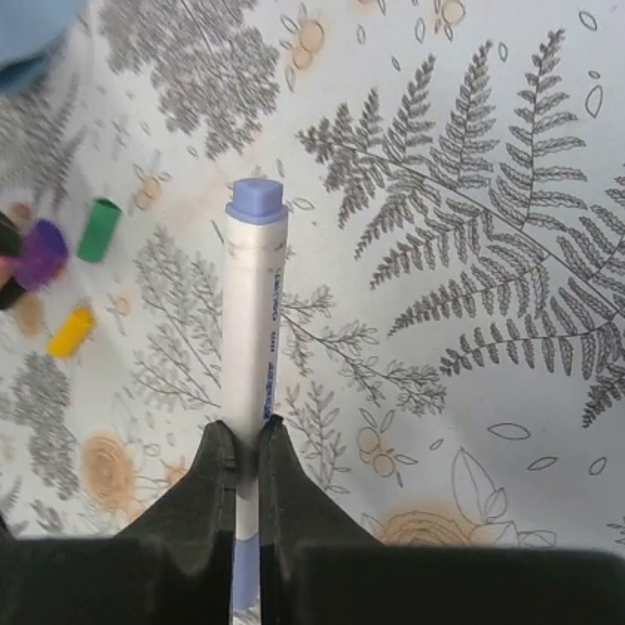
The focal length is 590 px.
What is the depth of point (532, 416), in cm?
18.0
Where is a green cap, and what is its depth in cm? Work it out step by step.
Pixel: (100, 229)
Edge pixels: (88, 260), (109, 201)
Size in the image = √((109 - 88)² + (260 - 201)²) = 63 px
True size ≈ 3.1 cm
Distance from the camera = focal length · true size / size in the image = 590 · 3.1 / 63 = 29.0 cm
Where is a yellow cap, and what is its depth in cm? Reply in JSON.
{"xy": [80, 322], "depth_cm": 29.6}
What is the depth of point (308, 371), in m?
0.226
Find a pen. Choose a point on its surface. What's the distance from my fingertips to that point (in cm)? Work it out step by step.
Where the fingertips would meet: pixel (251, 438), depth ≈ 14.9 cm
Pen: pixel (254, 241), depth ≈ 11.2 cm
Forward = object depth - fingertip depth = 11.2 - 14.9 = -3.7 cm
Right of the fingertips ≈ 0.1 cm
Down from the fingertips ≈ -4.2 cm
Straight-line distance = √(forward² + right² + down²) = √((-3.7)² + 0.1² + (-4.2)²) = 5.6 cm
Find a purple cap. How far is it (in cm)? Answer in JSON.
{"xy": [254, 204], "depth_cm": 10.9}
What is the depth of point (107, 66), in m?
0.277
